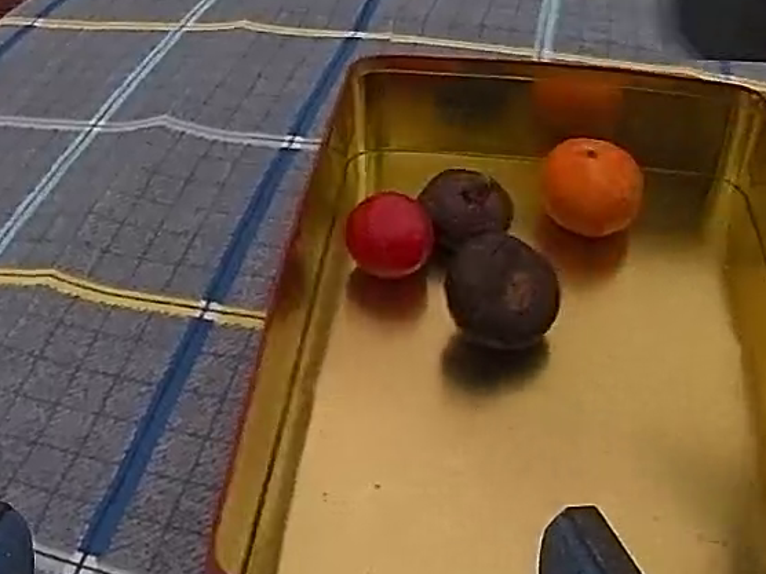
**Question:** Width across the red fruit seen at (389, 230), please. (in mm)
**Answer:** The red fruit seen at (389, 230) is roughly 31 mm across.

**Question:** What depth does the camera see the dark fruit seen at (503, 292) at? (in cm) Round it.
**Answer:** The distance from the camera to the dark fruit seen at (503, 292) is 27 cm.

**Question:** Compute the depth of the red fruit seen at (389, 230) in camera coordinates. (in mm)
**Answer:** In this image, the depth of the red fruit seen at (389, 230) is roughly 293 mm.

